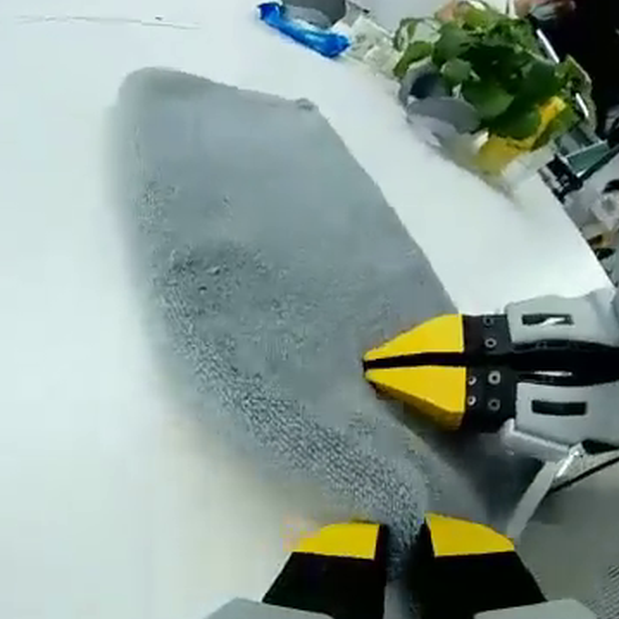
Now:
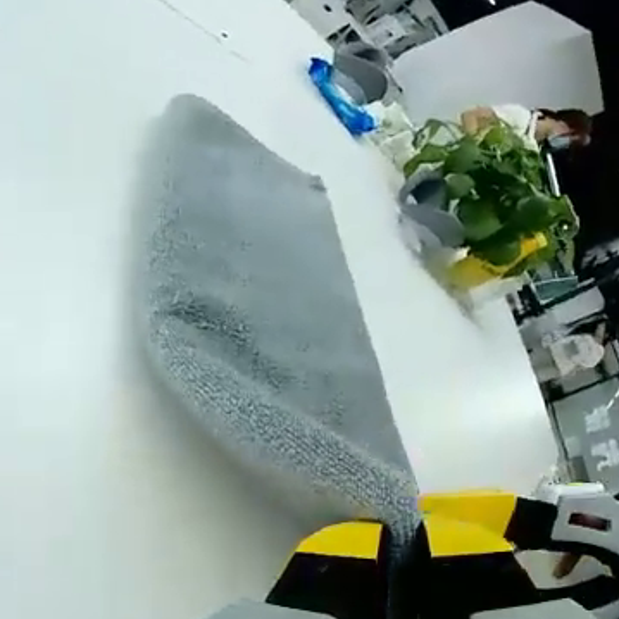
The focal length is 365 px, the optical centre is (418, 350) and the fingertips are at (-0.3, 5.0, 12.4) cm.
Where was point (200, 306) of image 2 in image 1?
[203, 253]
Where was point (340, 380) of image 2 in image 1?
[381, 280]
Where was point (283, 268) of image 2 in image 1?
[287, 184]
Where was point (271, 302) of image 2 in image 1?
[285, 224]
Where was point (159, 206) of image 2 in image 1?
[136, 178]
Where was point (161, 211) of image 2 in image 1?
[139, 180]
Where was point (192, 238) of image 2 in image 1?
[179, 191]
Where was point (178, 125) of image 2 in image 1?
[137, 97]
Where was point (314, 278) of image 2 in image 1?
[328, 189]
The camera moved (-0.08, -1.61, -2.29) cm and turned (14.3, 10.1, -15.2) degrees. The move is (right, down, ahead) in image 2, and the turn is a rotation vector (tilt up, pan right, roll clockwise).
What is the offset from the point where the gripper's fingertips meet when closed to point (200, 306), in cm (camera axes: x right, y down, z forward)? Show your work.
In image 1: (203, 253)
Lens distortion: too large to triangulate
Estimated depth ≈ 14.7 cm
Right of the camera ≈ -10.1 cm
Down from the camera ≈ -2.1 cm
From the fingertips = (right, down, depth) − fingertips = (-10.1, -2.1, 14.7) − (-0.3, 5.0, 12.4) = (-9.8, -7.1, 2.3) cm
Between the fingers? no
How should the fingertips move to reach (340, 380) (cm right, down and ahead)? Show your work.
In image 1: (381, 280)
Lens distortion: small
Corrected for the turn = (381, 280) rotated by (-14.3, -10.1, 15.2) degrees = (324, 354)
Shift in y = 354 − 380 = -26 px
Pixels from centre = 354 − 350 = 4 px
Depth = (focal length × move down − pixels from centre × move ahead) / shift = (365 × (-1.61) − 4 × (-2.29)) / (-26) = (-587.65 − (-9.16)) / (-26) = -578.49 / (-26) = 22.2 cm
Right of the camera = (x − centre x) × depth / focal length = (340 − 418) × 22.2 / 365 = -4.7 cm
Down from the camera = (y − centre y) × depth / focal length = (380 − 350) × 22.2 / 365 = 1.8 cm
From the fingertips = (right, down, depth) − fingertips = (-4.7, 1.8, 22.2) − (-0.3, 5.0, 12.4) = (-4.4, -3.2, 9.8) cm
Between the fingers? no
